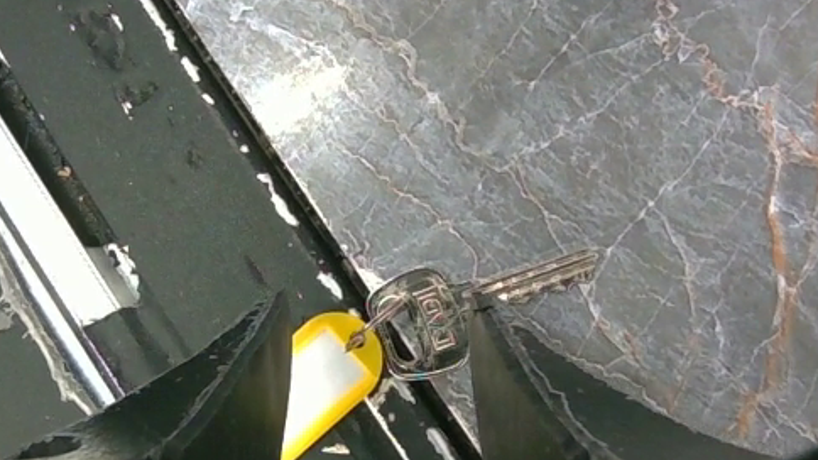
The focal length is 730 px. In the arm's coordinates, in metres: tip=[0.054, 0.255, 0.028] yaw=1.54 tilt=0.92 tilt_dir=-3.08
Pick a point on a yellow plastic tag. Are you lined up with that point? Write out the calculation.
Yellow plastic tag: at (325, 374)
Spot straight below the gripper: (390, 302)
Gap right in the picture: about -0.015 m
Gap up in the picture: about -0.016 m
Picture right, in the arm's axes = (cos(yaw), sin(yaw)) = (cos(1.54), sin(1.54)) = (0.031, 1.000)
Picture up, in the arm's axes = (-sin(yaw), cos(yaw)) = (-1.000, 0.031)
Move = gap right * picture right + gap up * picture up = -0.015 * (0.031, 1.000) + (-0.016) * (-1.000, 0.031) = (0.016, -0.015) m
New position = tip + move = (0.054, 0.255) + (0.016, -0.015) = (0.070, 0.240) m
Length of the move = sqrt(0.016^2 + (-0.015)^2) = 0.022 m
Lined up (within 0.02 m)? 0.022 >= 0.02, so no
